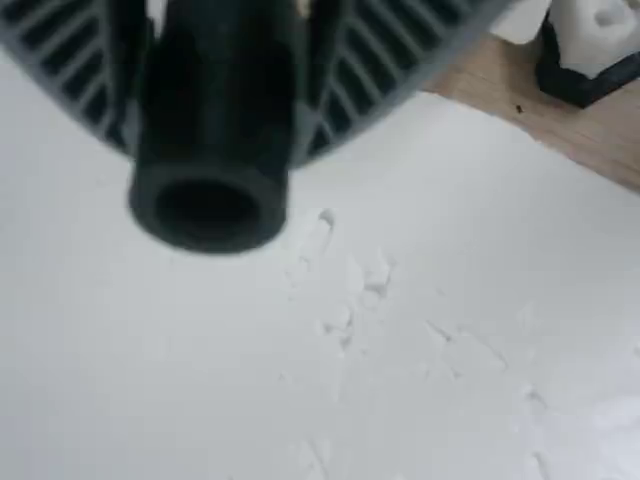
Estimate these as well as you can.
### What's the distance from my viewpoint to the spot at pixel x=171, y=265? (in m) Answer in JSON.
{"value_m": 0.213}

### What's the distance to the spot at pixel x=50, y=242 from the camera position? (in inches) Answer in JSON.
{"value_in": 8.2}

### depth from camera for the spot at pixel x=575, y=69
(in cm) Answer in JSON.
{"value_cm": 18.4}

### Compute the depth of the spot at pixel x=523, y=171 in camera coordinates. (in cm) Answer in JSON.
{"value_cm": 20.2}

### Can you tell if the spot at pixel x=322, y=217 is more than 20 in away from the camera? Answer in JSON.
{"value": false}

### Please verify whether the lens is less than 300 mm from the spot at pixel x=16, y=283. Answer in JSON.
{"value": true}

